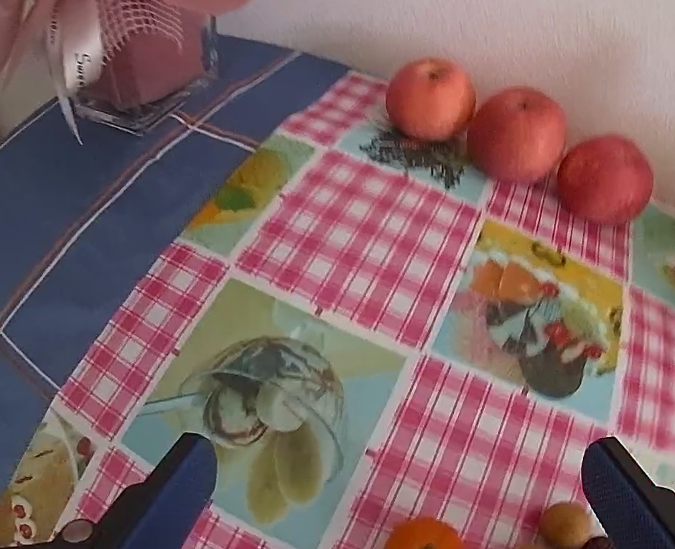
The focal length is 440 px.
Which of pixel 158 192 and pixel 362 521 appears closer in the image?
pixel 362 521

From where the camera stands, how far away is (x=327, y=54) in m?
0.418

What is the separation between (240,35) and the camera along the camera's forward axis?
44.5 centimetres

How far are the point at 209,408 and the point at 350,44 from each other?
35.7 cm

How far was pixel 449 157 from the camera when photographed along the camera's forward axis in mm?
334

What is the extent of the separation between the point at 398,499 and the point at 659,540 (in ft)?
0.482

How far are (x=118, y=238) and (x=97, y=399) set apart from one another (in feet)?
0.365

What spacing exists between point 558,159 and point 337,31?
24.9 cm

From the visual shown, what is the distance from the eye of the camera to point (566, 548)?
6.18 inches

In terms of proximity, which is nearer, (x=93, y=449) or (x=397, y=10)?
(x=93, y=449)

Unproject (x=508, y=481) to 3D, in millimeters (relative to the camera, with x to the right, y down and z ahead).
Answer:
(83, 103, 191)

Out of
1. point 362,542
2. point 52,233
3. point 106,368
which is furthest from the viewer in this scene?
point 52,233

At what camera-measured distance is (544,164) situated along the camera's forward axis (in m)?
0.289

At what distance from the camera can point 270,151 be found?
318mm

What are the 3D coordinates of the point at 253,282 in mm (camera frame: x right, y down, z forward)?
(-49, 4, 254)

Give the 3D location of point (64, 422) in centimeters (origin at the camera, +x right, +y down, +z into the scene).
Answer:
(-15.2, 7.6, 19.9)

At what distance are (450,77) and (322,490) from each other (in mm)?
292

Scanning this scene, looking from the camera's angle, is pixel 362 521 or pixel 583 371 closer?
pixel 362 521

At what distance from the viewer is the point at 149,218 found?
28.2 centimetres

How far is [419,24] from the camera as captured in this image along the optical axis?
0.351 metres

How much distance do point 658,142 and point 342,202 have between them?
28.6 centimetres

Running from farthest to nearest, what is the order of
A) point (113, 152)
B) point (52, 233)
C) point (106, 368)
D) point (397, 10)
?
1. point (397, 10)
2. point (113, 152)
3. point (52, 233)
4. point (106, 368)

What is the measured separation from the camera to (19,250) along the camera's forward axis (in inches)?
10.40
